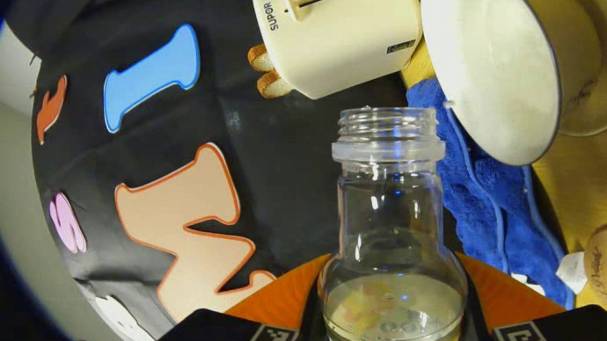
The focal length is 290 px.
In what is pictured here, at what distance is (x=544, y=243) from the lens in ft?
0.555

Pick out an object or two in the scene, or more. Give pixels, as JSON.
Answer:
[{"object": "white teacup", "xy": [493, 59]}]

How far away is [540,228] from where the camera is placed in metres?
0.162

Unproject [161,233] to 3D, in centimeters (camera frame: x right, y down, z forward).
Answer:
(-27.8, 13.7, 47.6)

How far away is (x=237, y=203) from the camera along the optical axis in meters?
0.448

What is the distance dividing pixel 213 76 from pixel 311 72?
0.875 ft

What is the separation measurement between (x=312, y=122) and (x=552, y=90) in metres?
0.388

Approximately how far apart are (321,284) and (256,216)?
1.155 ft

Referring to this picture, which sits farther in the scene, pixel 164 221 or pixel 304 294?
pixel 164 221

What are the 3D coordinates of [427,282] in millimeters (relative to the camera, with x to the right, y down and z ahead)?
(38, 45, 83)

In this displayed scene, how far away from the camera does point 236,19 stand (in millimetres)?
417

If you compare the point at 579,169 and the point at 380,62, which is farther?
the point at 380,62

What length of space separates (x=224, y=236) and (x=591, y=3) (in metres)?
0.508

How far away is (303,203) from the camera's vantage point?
436 millimetres

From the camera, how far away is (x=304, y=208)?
0.436m

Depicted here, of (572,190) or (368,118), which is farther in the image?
(572,190)

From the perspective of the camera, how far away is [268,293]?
10.7 cm

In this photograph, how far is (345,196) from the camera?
9.6 centimetres
